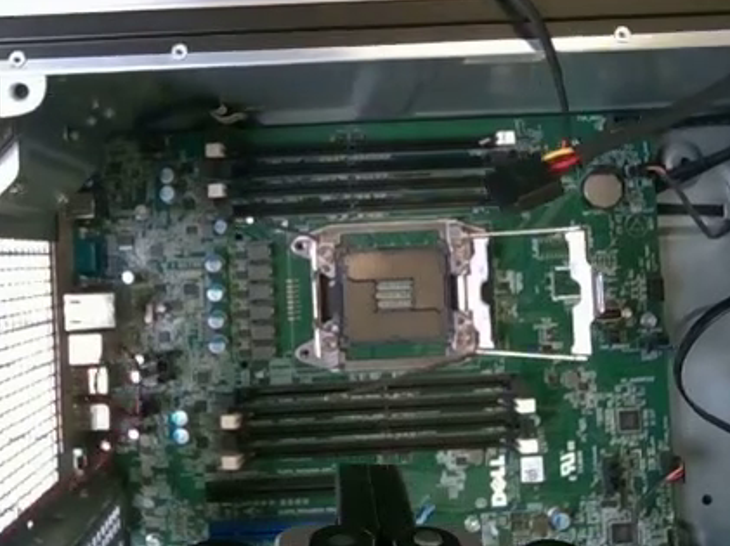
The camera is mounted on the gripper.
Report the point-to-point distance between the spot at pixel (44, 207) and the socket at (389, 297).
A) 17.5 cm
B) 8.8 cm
A) 17.5 cm
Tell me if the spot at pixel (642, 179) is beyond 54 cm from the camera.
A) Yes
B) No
B) No
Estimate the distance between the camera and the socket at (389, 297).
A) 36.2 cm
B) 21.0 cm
A) 36.2 cm
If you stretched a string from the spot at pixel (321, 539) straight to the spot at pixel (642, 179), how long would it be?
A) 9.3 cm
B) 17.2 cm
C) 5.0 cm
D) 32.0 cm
D) 32.0 cm
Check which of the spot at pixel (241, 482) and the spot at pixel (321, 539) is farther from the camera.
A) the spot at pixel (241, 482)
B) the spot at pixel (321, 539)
A) the spot at pixel (241, 482)
